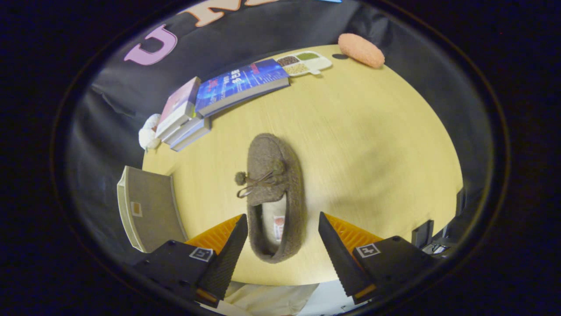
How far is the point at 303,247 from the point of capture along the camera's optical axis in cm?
21.6

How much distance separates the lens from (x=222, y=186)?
29.6 centimetres

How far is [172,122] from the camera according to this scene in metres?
0.291

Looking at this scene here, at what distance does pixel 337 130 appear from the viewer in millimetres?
272

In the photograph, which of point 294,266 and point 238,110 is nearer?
point 294,266

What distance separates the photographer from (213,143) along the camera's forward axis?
1.123ft

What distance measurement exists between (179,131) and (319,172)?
0.395m

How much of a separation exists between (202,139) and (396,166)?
486 mm

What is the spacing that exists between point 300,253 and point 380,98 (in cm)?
43.9

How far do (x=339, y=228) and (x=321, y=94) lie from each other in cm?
33.3

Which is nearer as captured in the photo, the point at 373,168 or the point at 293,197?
the point at 293,197

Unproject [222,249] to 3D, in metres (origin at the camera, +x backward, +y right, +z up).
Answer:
(-0.076, -0.043, -0.069)

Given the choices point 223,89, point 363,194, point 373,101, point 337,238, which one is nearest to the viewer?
point 337,238

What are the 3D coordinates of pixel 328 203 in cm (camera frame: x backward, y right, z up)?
(-23.4, 7.7, -7.9)

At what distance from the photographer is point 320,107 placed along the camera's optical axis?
0.298m

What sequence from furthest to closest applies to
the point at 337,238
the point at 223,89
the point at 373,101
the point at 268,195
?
the point at 223,89 → the point at 373,101 → the point at 268,195 → the point at 337,238

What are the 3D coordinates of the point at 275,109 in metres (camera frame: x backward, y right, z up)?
(-0.324, -0.022, 0.150)

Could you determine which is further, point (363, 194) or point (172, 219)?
point (172, 219)

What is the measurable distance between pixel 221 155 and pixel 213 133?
0.092 m

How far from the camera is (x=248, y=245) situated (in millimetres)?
242

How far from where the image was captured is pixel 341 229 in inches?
4.07

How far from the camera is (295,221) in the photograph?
0.612 feet

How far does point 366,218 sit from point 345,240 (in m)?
0.165
